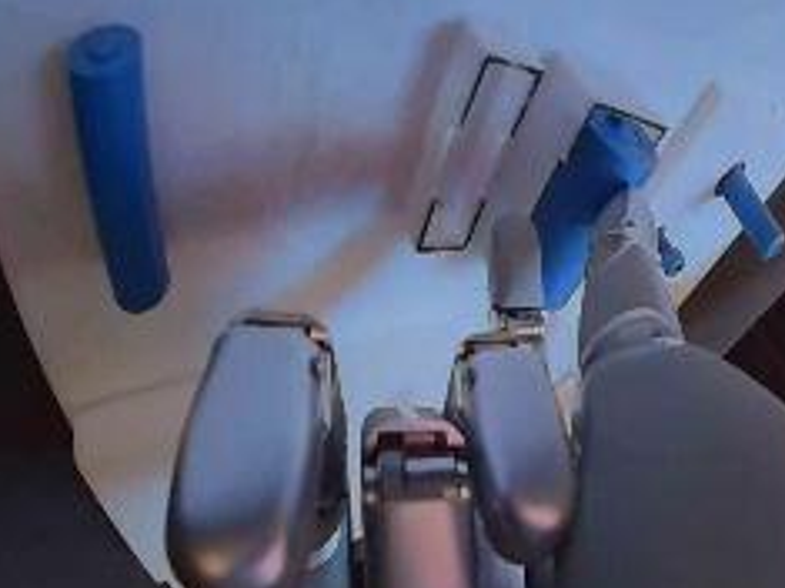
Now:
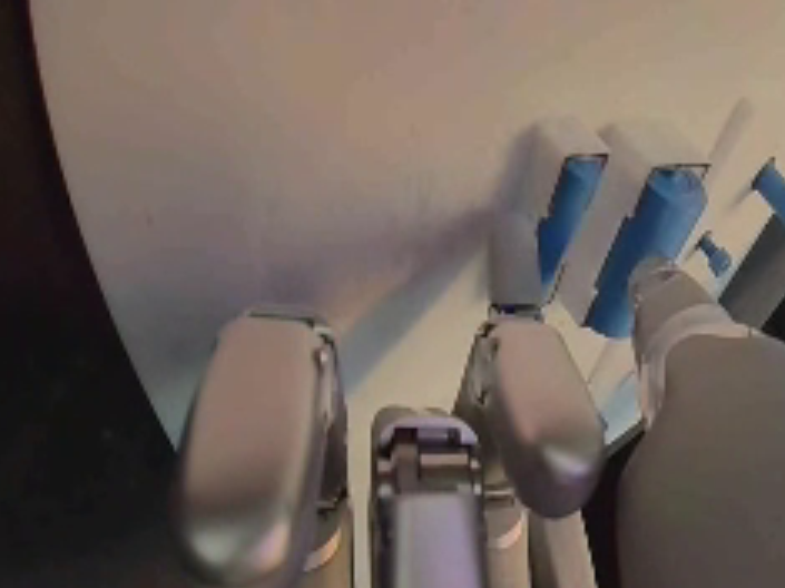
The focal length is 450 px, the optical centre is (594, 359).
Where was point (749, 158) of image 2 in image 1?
[716, 154]
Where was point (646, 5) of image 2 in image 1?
out of view
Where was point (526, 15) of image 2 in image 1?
out of view
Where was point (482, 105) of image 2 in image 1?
out of view
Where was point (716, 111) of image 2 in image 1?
[683, 85]
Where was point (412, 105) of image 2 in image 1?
out of view
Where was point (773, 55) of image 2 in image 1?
[753, 42]
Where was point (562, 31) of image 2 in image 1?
out of view
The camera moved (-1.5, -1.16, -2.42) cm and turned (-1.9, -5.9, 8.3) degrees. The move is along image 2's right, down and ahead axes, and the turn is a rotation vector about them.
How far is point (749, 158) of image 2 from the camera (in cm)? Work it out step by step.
Same point in image 1: (716, 154)
Lens distortion: too large to triangulate
Depth ≈ 23.6 cm
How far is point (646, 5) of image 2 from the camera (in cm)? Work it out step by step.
Same point in image 1: out of view, so can't triangulate
Depth ≈ 11.9 cm
